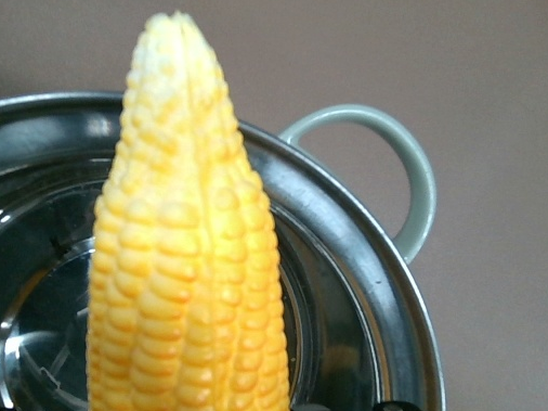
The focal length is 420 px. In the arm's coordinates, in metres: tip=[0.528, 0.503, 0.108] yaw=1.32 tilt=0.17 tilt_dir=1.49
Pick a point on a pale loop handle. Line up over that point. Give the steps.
Pale loop handle: pixel (418, 170)
Going straight down, the gripper lands at: (189, 305)
Gap right in the image ≈ 0.079 m
Gap up in the image ≈ 0.079 m
Image right, in the arm's axes = (cos(yaw), sin(yaw)) = (cos(1.32), sin(1.32)) = (0.248, 0.969)
Image up, in the arm's axes = (-sin(yaw), cos(yaw)) = (-0.969, 0.248)
Move = gap right · image right + gap up · image up = 0.079 · (0.248, 0.969) + 0.079 · (-0.969, 0.248) = (-0.057, 0.096) m
Goal = tip + move = (0.528, 0.503) + (-0.057, 0.096) = (0.471, 0.599) m
Length of the move = √((-0.057)² + 0.096²) = 0.112 m
Lined up already (within 0.02 m)? 0.112 ≥ 0.02, so no
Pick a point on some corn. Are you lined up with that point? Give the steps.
Corn: pixel (184, 289)
Going straight down, the gripper lands at: (189, 305)
Gap right in the image ≈ -0.011 m
Gap up in the image ≈ 0.053 m
Image right, in the arm's axes = (cos(yaw), sin(yaw)) = (cos(1.32), sin(1.32)) = (0.248, 0.969)
Image up, in the arm's axes = (-sin(yaw), cos(yaw)) = (-0.969, 0.248)
Move = gap right · image right + gap up · image up = -0.011 · (0.248, 0.969) + 0.053 · (-0.969, 0.248) = (-0.054, 0.002) m
Goal = tip + move = (0.528, 0.503) + (-0.054, 0.002) = (0.474, 0.505) m
Length of the move = √((-0.054)² + 0.002²) = 0.054 m
Lined up (within 0.02 m)? 0.054 ≥ 0.02, so no
